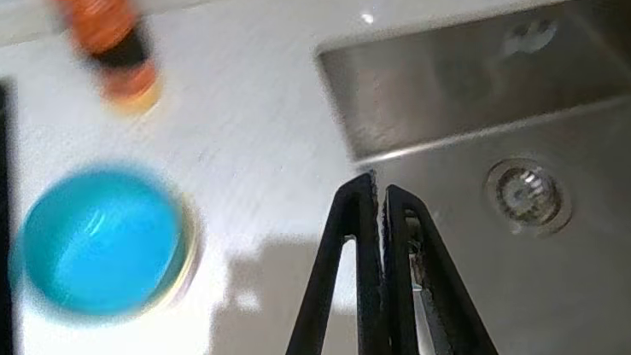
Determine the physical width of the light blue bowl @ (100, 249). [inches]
My estimate is 5 inches.
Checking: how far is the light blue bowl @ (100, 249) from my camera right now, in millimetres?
437 millimetres.
